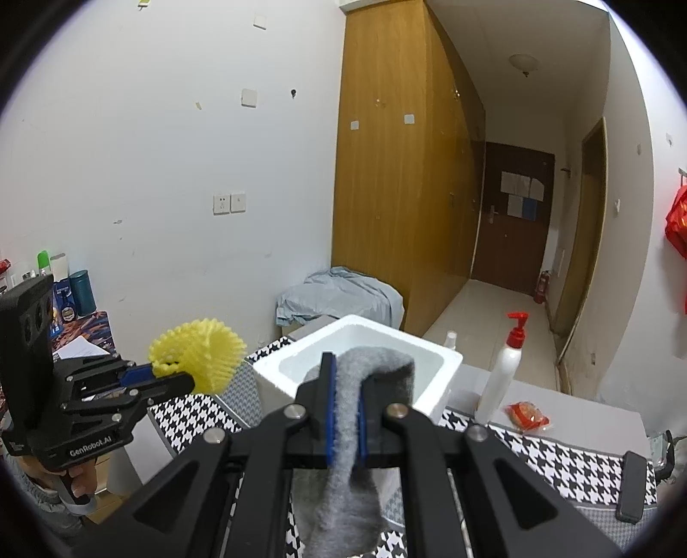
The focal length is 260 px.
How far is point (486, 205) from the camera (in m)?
3.198
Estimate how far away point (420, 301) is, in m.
1.766
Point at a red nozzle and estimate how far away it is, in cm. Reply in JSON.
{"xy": [516, 338], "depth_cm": 32.2}
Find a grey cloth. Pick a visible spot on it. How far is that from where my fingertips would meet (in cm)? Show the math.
Where the fingertips would meet: pixel (346, 364), depth ≈ 12.9 cm
Grey cloth: pixel (337, 291), depth ≈ 150.0 cm
Ahead = object depth − fingertip depth = 150.0 − 12.9 = 137.1 cm
Right of the fingertips ≈ -3.9 cm
Down from the fingertips ≈ -3.8 cm
Distance = √(ahead² + right² + down²) = √(137.1² + (-3.9)² + (-3.8)²) = 137.2 cm
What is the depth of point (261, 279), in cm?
135.3
